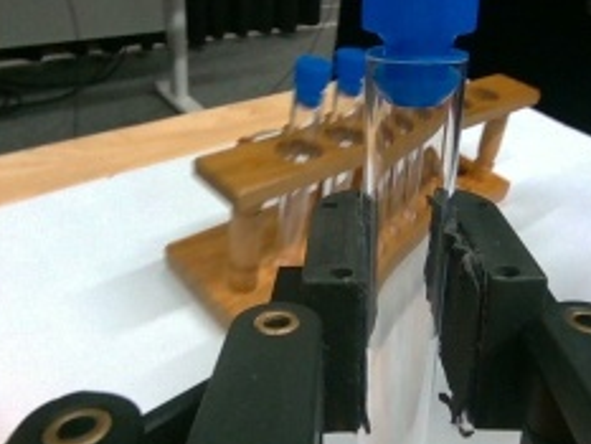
What's the distance from my viewpoint to pixel (x=290, y=46)? Reply in plain English.
Estimated at 247.7 cm.
Any idea how far pixel (x=290, y=46) is from pixel (x=437, y=59)? Reply in plain English.
I get 253.2 cm.
Pixel (x=473, y=222) to pixel (x=338, y=69), how far? Reply in plain English.
18.9 cm or so.
what is distance of pixel (x=338, y=69) to the camera
Reply in plain English.
I'd say 25.9 cm.
what is distance between pixel (x=69, y=46) and pixel (x=194, y=3)
Reply in plain English.
Approximately 50.7 cm.
